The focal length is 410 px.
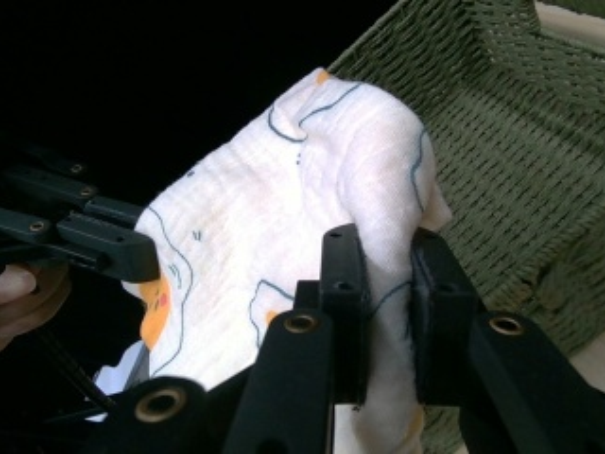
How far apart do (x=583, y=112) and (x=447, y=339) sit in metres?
0.318

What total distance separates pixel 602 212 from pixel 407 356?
13.6cm

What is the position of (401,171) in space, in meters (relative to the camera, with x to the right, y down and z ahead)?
(0.023, -0.013, 0.091)

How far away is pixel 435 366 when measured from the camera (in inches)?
2.93

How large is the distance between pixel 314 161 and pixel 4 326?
20.0 centimetres

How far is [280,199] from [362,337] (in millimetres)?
66

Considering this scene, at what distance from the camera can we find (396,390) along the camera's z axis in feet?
0.258

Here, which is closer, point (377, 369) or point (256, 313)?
point (377, 369)

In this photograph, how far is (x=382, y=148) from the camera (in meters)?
0.094

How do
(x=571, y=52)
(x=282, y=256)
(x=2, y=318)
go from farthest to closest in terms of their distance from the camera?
1. (x=571, y=52)
2. (x=2, y=318)
3. (x=282, y=256)

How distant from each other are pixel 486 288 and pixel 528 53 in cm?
19.9

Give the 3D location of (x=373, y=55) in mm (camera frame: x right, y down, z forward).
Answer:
(64, -152, 360)

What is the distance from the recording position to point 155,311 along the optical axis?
0.171 m

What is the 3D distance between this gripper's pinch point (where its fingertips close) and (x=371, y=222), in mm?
25

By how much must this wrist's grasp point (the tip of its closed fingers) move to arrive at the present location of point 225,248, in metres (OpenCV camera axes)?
(-0.044, -0.001, 0.032)

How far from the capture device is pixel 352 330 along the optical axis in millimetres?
75

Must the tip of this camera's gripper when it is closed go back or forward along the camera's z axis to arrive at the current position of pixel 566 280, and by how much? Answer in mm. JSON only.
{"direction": "forward", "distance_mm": 72}

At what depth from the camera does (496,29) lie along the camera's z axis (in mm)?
343

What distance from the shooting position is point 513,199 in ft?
0.999

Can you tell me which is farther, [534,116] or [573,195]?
[534,116]

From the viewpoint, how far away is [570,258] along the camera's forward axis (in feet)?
0.568

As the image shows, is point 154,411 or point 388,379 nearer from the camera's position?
point 154,411

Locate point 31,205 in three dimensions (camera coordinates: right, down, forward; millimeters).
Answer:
(-126, -10, 201)

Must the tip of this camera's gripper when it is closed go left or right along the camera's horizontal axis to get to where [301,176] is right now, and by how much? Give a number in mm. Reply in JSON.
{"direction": "left", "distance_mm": 19}

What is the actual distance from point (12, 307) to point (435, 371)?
8.64 inches

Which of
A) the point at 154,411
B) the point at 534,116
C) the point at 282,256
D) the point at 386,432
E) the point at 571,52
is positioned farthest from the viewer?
the point at 534,116

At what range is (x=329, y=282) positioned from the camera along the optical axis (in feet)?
0.253
